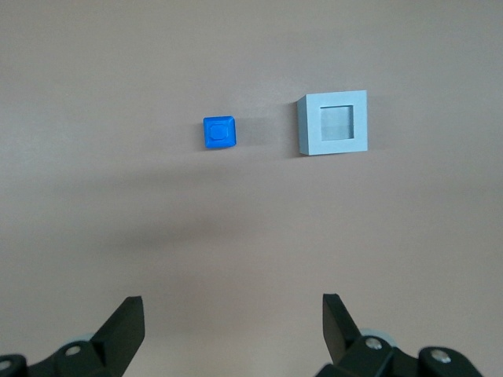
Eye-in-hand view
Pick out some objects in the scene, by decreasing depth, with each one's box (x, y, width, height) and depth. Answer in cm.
1. blue cube: [297, 90, 71, 66]; 46.0 cm
2. blue cube: [203, 116, 34, 32]; 44.5 cm

